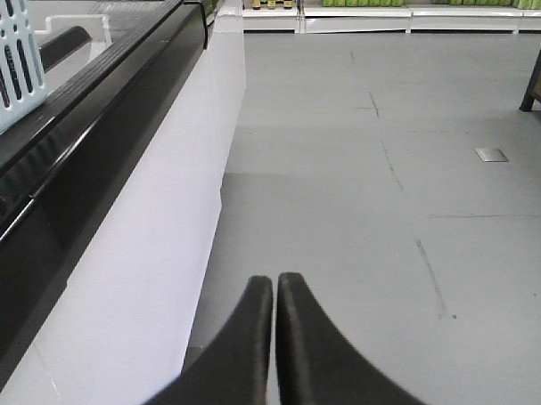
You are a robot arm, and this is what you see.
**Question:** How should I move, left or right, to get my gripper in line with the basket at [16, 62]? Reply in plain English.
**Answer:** Measured against the claw, the basket at [16, 62] lies left.

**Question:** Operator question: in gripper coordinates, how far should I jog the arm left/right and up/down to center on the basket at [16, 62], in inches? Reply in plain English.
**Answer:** Aligning the claw with the basket at [16, 62] in gripper coordinates takes 8.2 inches left and 1.5 inches up.

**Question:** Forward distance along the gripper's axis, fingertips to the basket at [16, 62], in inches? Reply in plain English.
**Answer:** For the fingertips to be even with the basket at [16, 62], the arm must advance 11.0 inches.

